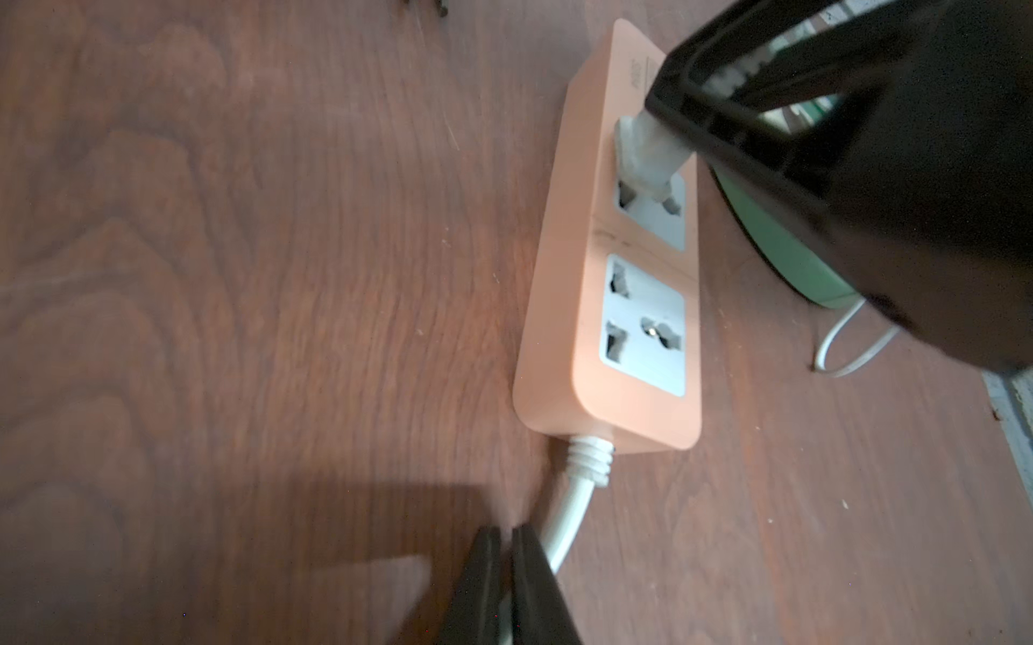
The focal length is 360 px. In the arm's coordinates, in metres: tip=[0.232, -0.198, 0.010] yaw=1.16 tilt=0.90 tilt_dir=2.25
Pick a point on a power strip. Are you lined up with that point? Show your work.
Power strip: pixel (608, 364)
Going straight down, the gripper lands at: (501, 527)
Error right in the picture ≈ 0.013 m
Error up in the picture ≈ 0.038 m
Picture right, in the arm's axes = (cos(yaw), sin(yaw)) = (cos(1.16), sin(1.16)) = (0.399, 0.917)
Picture up, in the arm's axes = (-sin(yaw), cos(yaw)) = (-0.917, 0.399)
Move = error right · picture right + error up · picture up = 0.013 · (0.399, 0.917) + 0.038 · (-0.917, 0.399) = (-0.030, 0.027) m
Target = tip + move = (0.232, -0.198) + (-0.030, 0.027) = (0.202, -0.171) m
Distance to move = √((-0.030)² + 0.027²) = 0.040 m
Lined up (within 0.02 m)? 0.040 ≥ 0.02, so no
